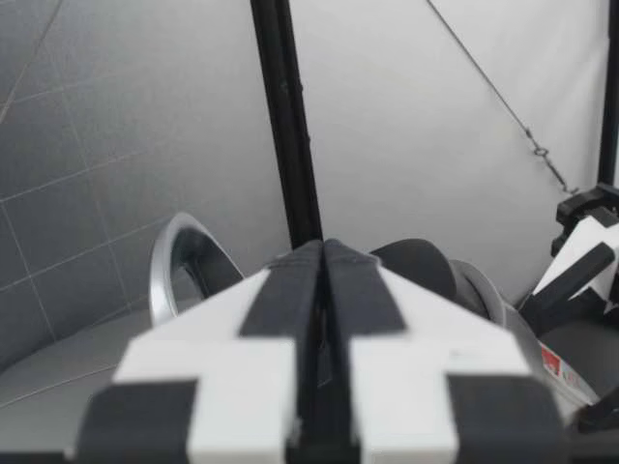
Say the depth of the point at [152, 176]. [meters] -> 0.394 m
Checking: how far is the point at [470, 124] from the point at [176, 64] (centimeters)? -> 34.7 cm
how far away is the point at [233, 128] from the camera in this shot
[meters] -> 0.443 m
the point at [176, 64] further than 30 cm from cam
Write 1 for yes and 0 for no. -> 1
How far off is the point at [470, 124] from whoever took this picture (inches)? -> 25.2 in
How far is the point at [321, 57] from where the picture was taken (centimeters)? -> 49.3 cm
